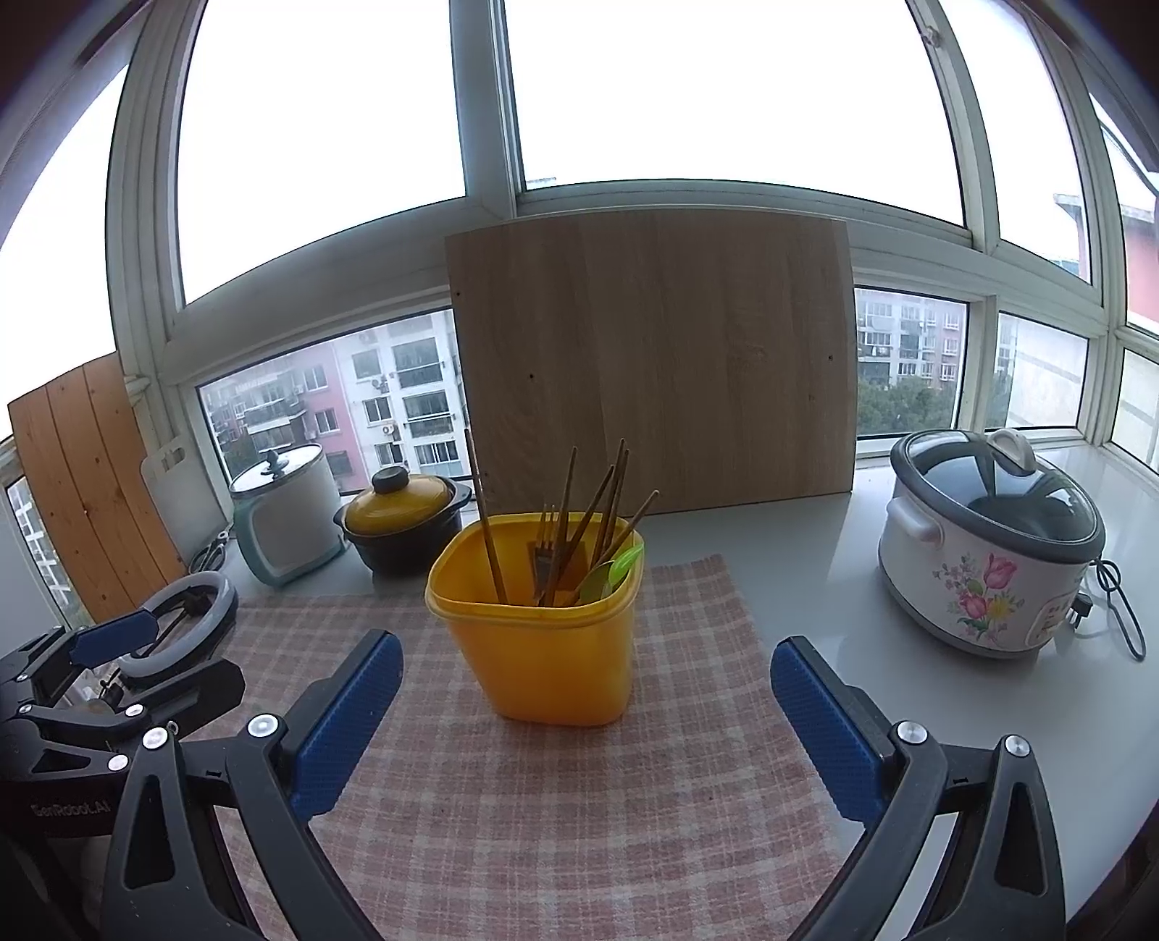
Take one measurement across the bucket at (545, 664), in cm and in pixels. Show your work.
Real span ≈ 13.5 cm
Edge pixels: (428, 606), (633, 628)
Apparent span = √((633 − 428)² + (628 − 606)²) = 206 px
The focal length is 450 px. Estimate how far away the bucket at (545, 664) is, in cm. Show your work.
Distance = focal length × real span ÷ apparent span = 450 × 13.5 ÷ 206 = 29.5 cm
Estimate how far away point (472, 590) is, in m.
0.343
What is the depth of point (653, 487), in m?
0.602
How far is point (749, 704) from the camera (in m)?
0.322
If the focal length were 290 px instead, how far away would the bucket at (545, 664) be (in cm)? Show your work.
Distance = focal length × real span ÷ apparent span = 290 × 13.5 ÷ 206 = 19.0 cm
